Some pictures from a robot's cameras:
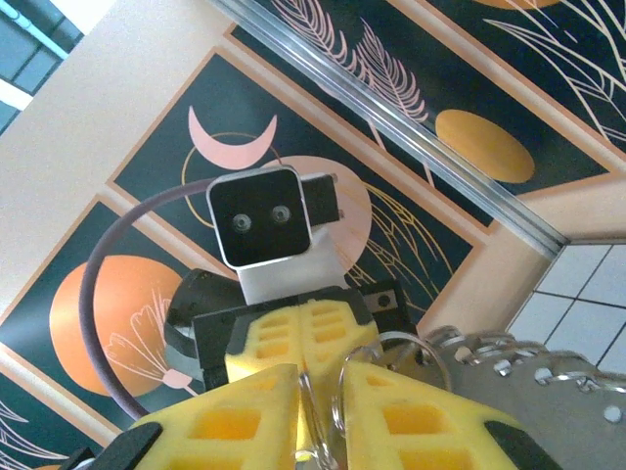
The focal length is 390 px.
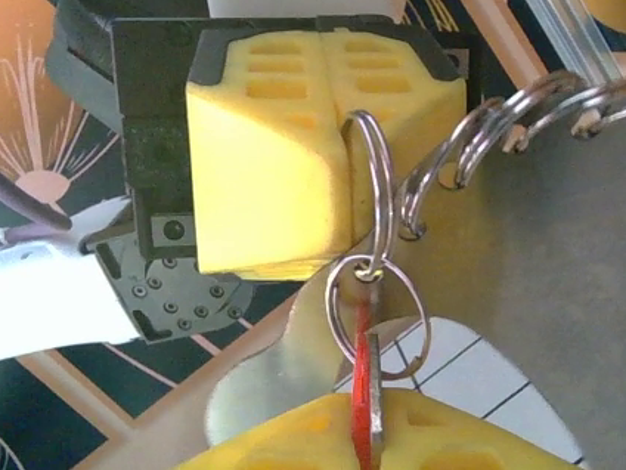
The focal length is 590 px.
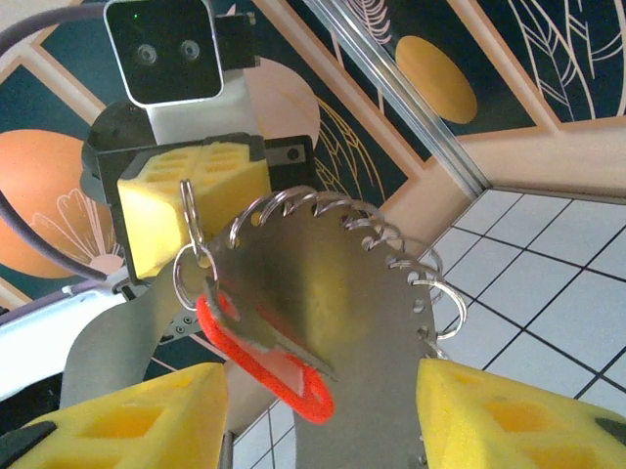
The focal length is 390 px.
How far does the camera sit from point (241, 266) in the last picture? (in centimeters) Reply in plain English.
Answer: The range from the camera to point (241, 266) in the last picture is 11.6 centimeters.
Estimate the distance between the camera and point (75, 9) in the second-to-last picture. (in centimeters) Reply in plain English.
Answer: Measured from the camera, point (75, 9) in the second-to-last picture is 21.0 centimeters away.
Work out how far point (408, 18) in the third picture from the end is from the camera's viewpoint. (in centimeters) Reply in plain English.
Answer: Point (408, 18) in the third picture from the end appears at a camera distance of 47.8 centimeters.
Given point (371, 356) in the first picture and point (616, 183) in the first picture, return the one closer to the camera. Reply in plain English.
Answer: Of point (616, 183) in the first picture and point (371, 356) in the first picture, the one nearer the lens is point (371, 356) in the first picture.
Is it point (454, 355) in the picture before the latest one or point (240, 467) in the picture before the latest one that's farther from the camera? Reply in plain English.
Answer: Seen from the camera, of point (454, 355) in the picture before the latest one and point (240, 467) in the picture before the latest one the further one is point (454, 355) in the picture before the latest one.
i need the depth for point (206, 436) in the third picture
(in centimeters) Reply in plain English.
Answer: The scene depth at point (206, 436) in the third picture is 7.9 centimeters.
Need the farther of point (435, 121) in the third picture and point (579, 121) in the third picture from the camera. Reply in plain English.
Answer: Of point (435, 121) in the third picture and point (579, 121) in the third picture, the more distant from the viewpoint is point (435, 121) in the third picture.
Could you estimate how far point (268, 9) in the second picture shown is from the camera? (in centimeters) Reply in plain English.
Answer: The range from the camera to point (268, 9) in the second picture shown is 15.9 centimeters.
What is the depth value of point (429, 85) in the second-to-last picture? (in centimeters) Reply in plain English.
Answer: Seen from the camera, point (429, 85) in the second-to-last picture lies at a depth of 10.5 centimeters.
